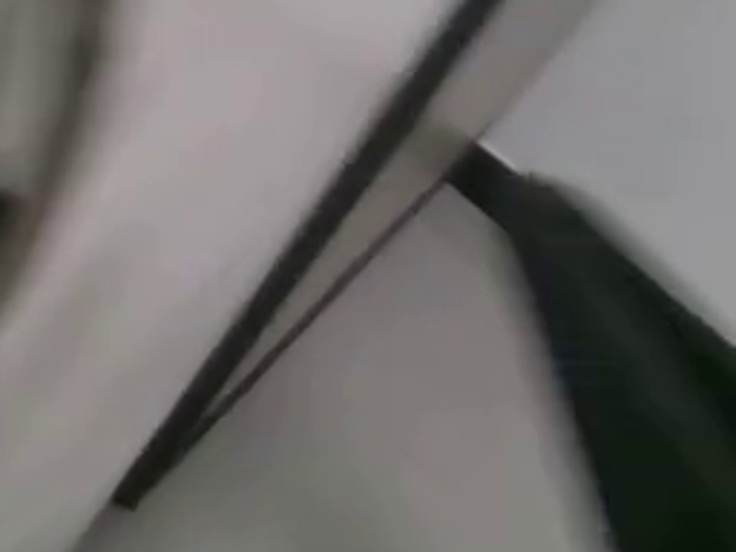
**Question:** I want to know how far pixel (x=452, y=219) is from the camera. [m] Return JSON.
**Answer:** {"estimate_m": 1.323}

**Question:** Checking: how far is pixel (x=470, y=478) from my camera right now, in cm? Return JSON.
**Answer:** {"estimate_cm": 105.1}

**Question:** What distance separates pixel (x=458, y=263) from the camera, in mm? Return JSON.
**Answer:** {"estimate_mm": 1271}

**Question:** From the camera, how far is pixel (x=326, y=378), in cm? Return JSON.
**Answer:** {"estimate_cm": 103.2}

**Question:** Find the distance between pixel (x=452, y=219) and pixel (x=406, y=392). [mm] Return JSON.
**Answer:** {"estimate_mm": 328}

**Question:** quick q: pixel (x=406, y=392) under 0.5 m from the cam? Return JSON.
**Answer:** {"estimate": false}

